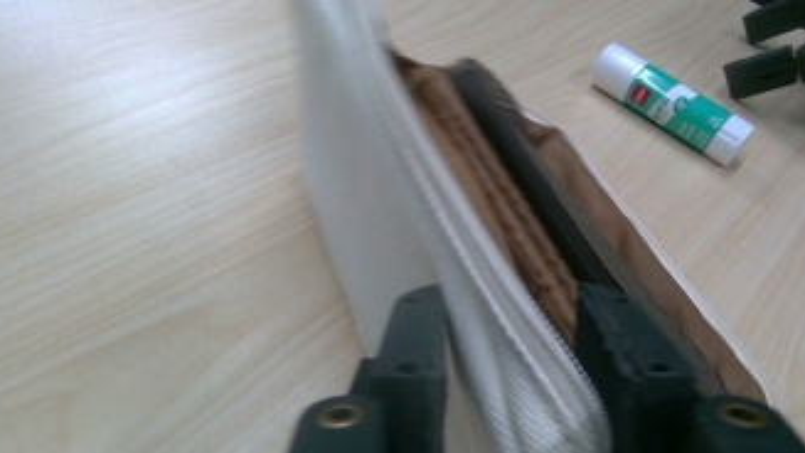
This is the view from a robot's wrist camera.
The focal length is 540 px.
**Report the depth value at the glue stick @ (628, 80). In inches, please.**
12.2 inches

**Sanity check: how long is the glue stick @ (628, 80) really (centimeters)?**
9.4 centimeters

